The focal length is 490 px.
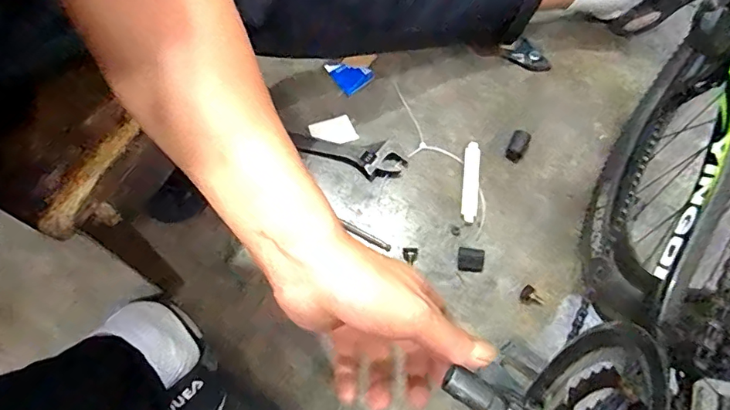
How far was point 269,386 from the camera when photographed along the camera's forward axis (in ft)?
1.989

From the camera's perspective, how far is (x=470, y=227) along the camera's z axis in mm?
674

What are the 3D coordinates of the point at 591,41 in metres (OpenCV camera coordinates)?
(0.377, -0.272, 0.805)

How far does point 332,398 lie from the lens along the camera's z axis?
1.953 ft

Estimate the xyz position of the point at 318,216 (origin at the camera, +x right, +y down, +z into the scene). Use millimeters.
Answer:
(-28, 7, 297)

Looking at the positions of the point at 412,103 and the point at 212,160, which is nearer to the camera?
the point at 212,160

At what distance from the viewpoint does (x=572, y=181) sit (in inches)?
27.20

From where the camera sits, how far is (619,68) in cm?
78.7

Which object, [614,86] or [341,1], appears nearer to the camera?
[341,1]

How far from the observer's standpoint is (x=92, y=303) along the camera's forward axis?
0.657 meters

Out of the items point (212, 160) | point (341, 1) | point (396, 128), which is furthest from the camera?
point (396, 128)

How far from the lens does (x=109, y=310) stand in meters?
0.660

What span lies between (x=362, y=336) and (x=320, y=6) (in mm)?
396

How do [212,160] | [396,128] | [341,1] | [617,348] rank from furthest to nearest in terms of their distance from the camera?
[396,128]
[341,1]
[617,348]
[212,160]

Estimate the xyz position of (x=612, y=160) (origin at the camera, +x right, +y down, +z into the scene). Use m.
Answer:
(0.338, -0.061, 0.661)

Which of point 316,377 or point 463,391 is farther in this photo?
point 316,377

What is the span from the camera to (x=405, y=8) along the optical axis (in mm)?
611

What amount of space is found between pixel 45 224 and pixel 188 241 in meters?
0.274

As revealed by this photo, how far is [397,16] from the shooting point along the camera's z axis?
60.7cm

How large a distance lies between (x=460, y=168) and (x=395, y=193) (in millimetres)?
103

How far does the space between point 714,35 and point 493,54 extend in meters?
0.380

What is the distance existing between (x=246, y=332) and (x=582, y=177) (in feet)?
1.665

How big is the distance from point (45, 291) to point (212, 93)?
513mm
